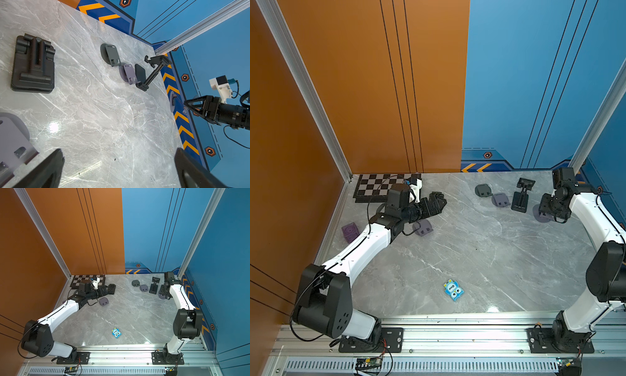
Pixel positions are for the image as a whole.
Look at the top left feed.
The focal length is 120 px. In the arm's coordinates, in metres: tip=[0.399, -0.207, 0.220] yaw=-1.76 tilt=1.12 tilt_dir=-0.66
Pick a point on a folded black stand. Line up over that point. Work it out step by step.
Folded black stand: at (33, 64)
Where the gripper would land: (48, 152)
Error right in the image ~ -0.071 m
Error up in the image ~ 0.142 m
Image right, in the arm's axes = (cos(yaw), sin(yaw)) = (cos(-1.76), sin(-1.76)) = (-0.188, -0.982)
Image up, in the arm's axes = (-sin(yaw), cos(yaw)) = (0.982, -0.188)
Move = error right * image right + error up * image up = -0.071 * (-0.188, -0.982) + 0.142 * (0.982, -0.188) = (0.153, 0.043) m
Goal = tip + move = (0.399, -0.207) + (0.153, 0.043) = (0.552, -0.164) m
Length of the move = sqrt(0.153**2 + 0.043**2) = 0.159 m
Lined up already (within 0.02 m)? 0.159 >= 0.02, so no
